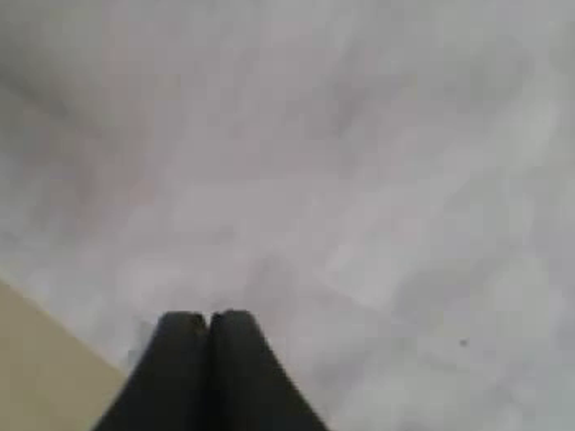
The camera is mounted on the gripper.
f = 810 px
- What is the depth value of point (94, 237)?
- approx. 0.172 m
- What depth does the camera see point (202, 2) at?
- approx. 0.154 m
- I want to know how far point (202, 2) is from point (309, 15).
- approx. 0.021 m
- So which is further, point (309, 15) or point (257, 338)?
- point (309, 15)
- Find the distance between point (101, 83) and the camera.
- approx. 0.162 m
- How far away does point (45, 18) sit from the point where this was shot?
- approx. 0.160 m
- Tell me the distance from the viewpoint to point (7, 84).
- approx. 0.168 m
